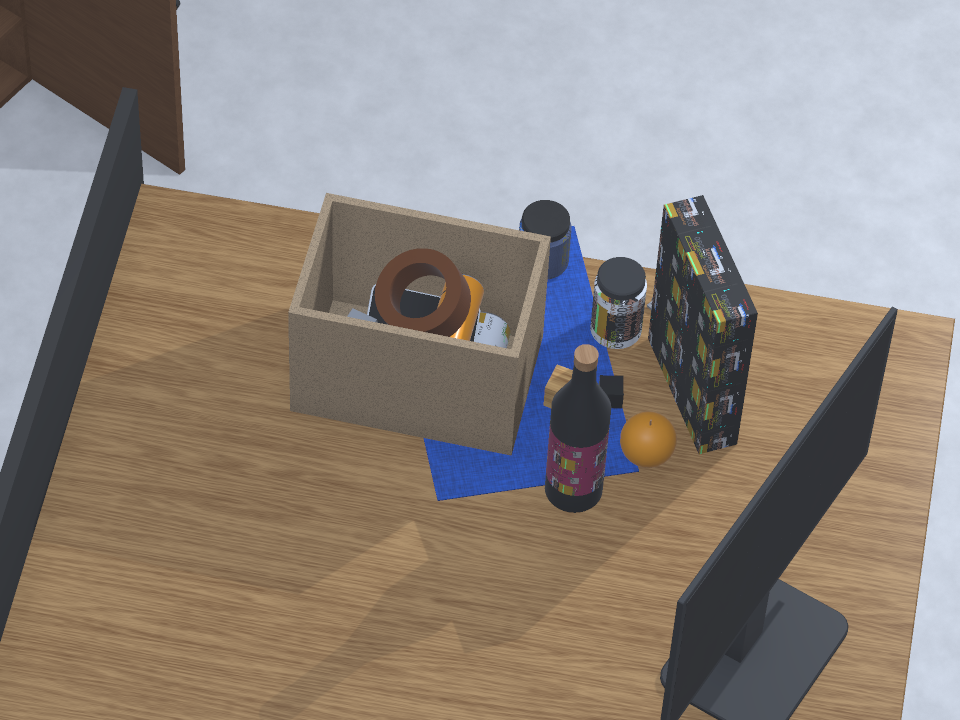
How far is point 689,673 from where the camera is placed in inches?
168.78

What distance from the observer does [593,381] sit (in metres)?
4.51

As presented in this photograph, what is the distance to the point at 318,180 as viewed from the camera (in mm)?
5874

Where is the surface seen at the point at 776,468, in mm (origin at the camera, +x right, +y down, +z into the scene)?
(345, 126, 4201)

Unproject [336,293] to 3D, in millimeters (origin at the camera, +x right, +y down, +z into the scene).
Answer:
(-194, -90, 4873)

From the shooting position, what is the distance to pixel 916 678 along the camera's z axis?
5361 millimetres

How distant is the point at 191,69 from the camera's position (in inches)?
236.33

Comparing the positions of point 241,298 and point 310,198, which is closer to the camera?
point 241,298

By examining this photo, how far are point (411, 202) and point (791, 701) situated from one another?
1565mm

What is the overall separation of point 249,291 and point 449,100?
116.4cm

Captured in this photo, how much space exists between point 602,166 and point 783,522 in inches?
65.11

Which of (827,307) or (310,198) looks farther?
(310,198)

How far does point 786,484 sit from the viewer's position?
4.26m

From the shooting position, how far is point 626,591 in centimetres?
463.7

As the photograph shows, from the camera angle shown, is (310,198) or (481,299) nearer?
(481,299)

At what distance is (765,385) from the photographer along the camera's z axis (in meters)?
4.83

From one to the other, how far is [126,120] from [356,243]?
353mm
